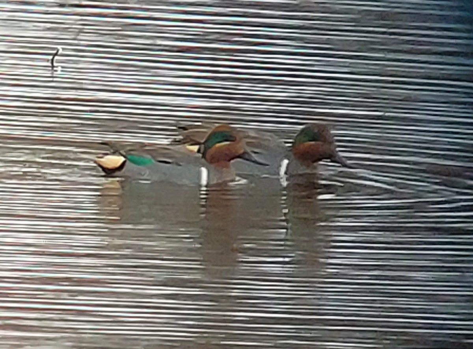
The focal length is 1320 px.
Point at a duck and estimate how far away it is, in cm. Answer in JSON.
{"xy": [274, 149], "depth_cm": 241.5}
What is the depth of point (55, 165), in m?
2.39
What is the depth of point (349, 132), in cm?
252.2
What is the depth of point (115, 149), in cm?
240.7
